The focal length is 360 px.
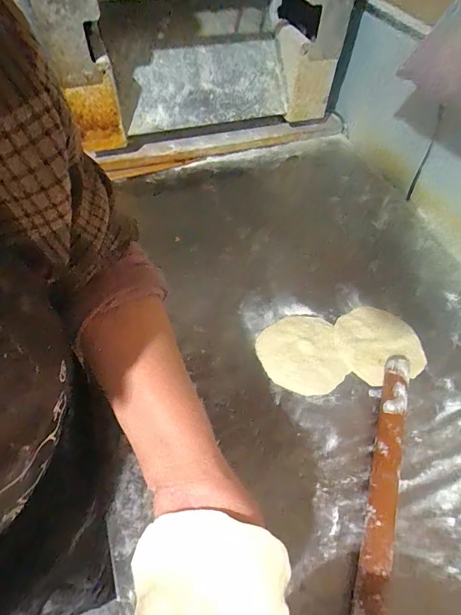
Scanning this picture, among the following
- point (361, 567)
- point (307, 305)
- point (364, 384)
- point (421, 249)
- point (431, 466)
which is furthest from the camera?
point (421, 249)

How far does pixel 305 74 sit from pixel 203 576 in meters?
0.76

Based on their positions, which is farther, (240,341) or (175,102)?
(175,102)

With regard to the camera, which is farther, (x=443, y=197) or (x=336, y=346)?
(x=443, y=197)

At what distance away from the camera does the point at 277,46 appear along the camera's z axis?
63.6 centimetres

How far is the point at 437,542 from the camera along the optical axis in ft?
1.13

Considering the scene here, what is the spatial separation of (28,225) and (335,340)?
0.39 metres

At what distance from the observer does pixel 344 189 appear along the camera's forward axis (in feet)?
2.17

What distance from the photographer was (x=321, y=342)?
18.52 inches

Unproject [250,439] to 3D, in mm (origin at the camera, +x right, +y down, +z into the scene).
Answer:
(23, 149, 400)

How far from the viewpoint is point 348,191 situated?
662 mm

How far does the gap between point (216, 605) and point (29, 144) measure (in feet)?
0.96

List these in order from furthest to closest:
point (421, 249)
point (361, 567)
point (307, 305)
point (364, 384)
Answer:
1. point (421, 249)
2. point (307, 305)
3. point (364, 384)
4. point (361, 567)

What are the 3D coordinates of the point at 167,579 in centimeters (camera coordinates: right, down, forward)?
(-4.3, 18.7, 24.4)

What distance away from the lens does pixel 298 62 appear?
0.63m

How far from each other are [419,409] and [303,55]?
601mm

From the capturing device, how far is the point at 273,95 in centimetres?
68.7

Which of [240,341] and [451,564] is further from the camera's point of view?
[240,341]

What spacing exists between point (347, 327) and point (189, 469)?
1.027 ft

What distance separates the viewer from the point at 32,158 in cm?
16.2

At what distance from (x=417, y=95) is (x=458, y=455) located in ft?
1.95

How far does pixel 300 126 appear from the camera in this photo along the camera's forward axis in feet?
2.45

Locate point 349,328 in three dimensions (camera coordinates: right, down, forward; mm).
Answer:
(162, 29, 486)
